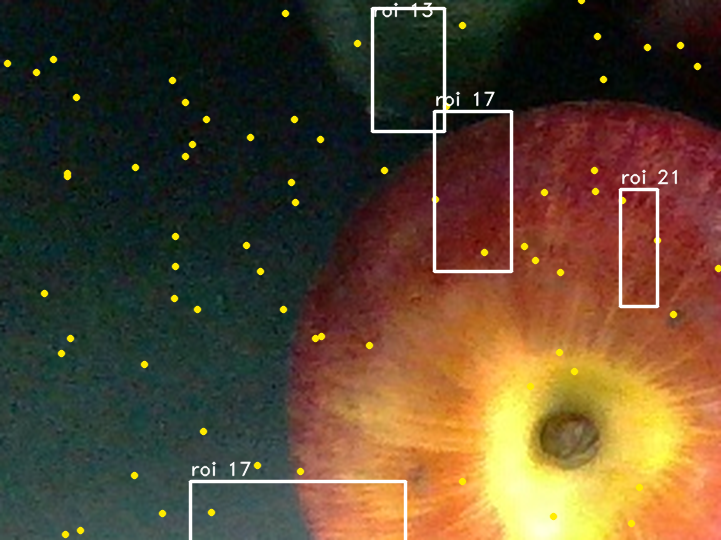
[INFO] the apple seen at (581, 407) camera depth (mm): 107
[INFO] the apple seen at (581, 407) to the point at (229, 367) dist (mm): 95
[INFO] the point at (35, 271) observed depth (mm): 196
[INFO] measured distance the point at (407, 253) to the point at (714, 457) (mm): 42
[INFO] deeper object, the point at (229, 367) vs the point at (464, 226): point at (229, 367)
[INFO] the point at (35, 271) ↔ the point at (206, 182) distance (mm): 36
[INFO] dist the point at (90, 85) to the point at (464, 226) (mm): 106
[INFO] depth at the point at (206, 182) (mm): 191
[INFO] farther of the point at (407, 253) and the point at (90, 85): point at (90, 85)
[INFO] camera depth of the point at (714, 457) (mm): 103
